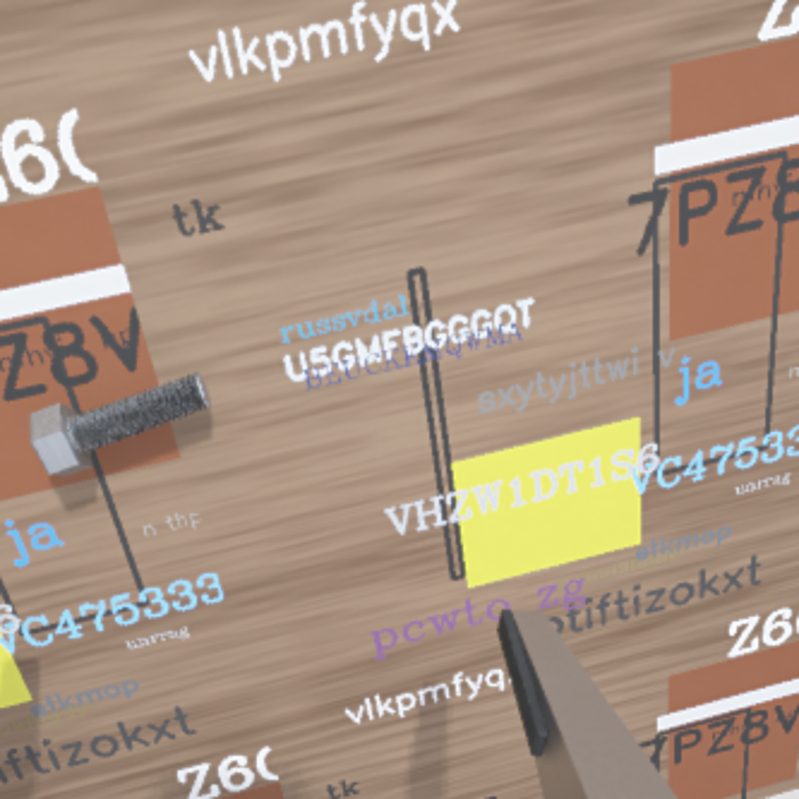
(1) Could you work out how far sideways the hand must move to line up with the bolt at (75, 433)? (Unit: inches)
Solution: 1.3 in to the left.
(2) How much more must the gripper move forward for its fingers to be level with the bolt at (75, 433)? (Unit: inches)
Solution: About 1.0 in along the axis.
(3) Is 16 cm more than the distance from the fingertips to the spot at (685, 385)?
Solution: Yes.
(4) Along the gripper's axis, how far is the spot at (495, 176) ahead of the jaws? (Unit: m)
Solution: 0.055 m in the pointing direction.
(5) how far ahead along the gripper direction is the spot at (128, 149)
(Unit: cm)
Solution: I'd say 4.6 cm.
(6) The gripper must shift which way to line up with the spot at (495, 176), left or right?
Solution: Going by the photo, right.
